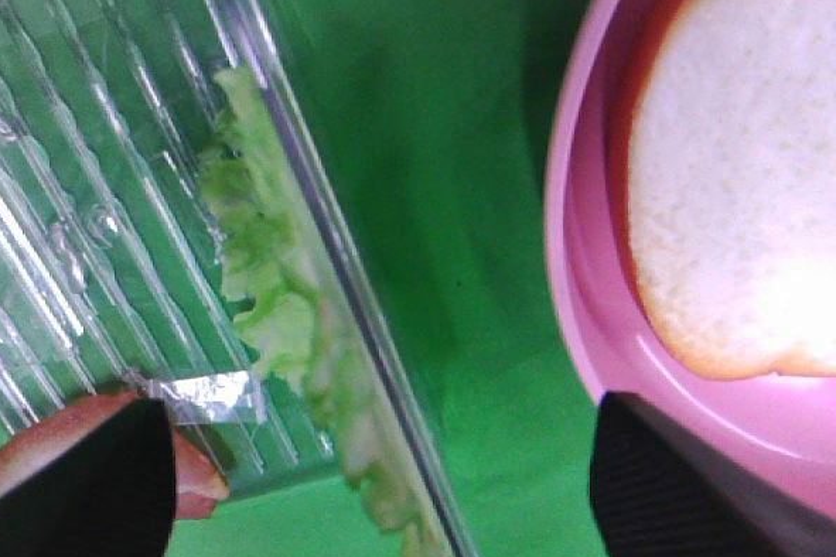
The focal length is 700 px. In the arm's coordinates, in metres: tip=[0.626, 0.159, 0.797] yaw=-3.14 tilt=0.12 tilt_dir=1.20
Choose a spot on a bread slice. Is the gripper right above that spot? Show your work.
Bread slice: at (727, 119)
Where the gripper would land: (388, 268)
Offset right in the image ≈ 0.063 m
Offset up in the image ≈ 0.049 m
Image right, in the arm's axes = (cos(yaw), sin(yaw)) = (cos(-3.14), sin(-3.14)) = (-1.000, -0.002)
Image up, in the arm's axes = (-sin(yaw), cos(yaw)) = (0.002, -1.000)
Move = offset right * image right + offset up * image up = 0.063 * (-1.000, -0.002) + 0.049 * (0.002, -1.000) = (-0.063, -0.049) m
Target = tip + move = (0.626, 0.159) + (-0.063, -0.049) = (0.563, 0.110) m
Distance to move = sqrt((-0.063)^2 + (-0.049)^2) = 0.080 m
Lined up (within 0.02 m)? 0.080 >= 0.02, so no
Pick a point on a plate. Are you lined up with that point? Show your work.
Plate: at (771, 423)
Where the gripper would land: (388, 268)
Offset right in the image ≈ 0.101 m
Offset up in the image ≈ -0.034 m
Image right, in the arm's axes = (cos(yaw), sin(yaw)) = (cos(-3.14), sin(-3.14)) = (-1.000, -0.002)
Image up, in the arm's axes = (-sin(yaw), cos(yaw)) = (0.002, -1.000)
Move = offset right * image right + offset up * image up = 0.101 * (-1.000, -0.002) + (-0.034) * (0.002, -1.000) = (-0.101, 0.034) m
Target = tip + move = (0.626, 0.159) + (-0.101, 0.034) = (0.525, 0.193) m
Distance to move = sqrt((-0.101)^2 + 0.034^2) = 0.107 m
Lined up (within 0.02 m)? 0.107 >= 0.02, so no
